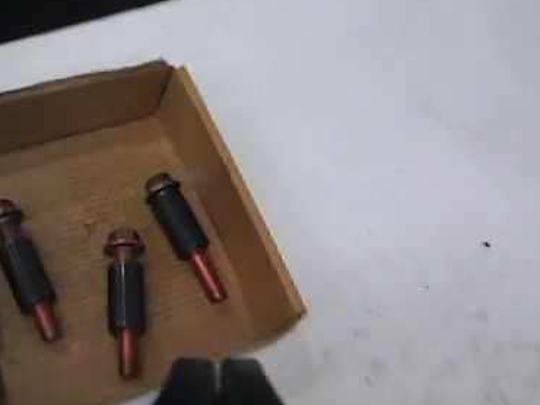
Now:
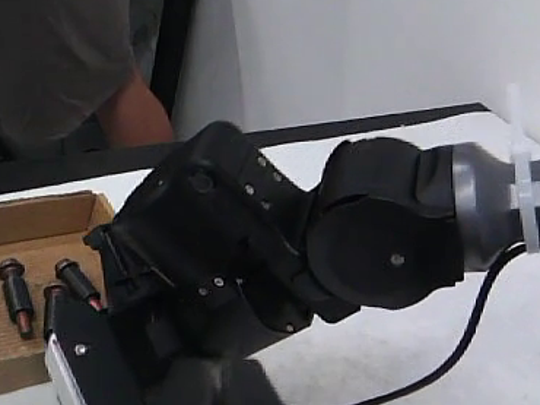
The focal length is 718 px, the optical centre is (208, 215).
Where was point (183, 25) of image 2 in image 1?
out of view
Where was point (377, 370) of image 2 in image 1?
[539, 343]
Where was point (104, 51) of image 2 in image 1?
out of view
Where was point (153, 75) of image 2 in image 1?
out of view
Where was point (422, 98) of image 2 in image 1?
out of view
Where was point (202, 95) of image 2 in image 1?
out of view
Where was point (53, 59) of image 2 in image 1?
out of view
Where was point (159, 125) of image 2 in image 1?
out of view
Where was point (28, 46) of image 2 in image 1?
out of view
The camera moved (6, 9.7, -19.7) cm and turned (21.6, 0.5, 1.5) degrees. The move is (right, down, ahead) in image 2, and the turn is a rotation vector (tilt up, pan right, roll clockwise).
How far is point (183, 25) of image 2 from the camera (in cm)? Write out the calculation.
In image 1: out of view, so can't triangulate
Estimated depth ≈ 168.0 cm
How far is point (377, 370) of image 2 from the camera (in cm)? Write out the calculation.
In image 1: (539, 343)
Lens distortion: small
With the camera's turn undone = (539, 343) rotated by (-21.6, -0.5, -1.5) degrees = (589, 646)
Disparity in y = 646 − 370 = 276 px
Pixels from centre = 646 − 215 = 431 px
Depth = (focal length × move down − pixels from centre × move ahead) ÷ disparity = (718 × 9.7 − 431 × (-19.7)) ÷ 276 = (6964.6 − (-8490.7)) ÷ 276 = 15455.3 ÷ 276 = 56.0 cm
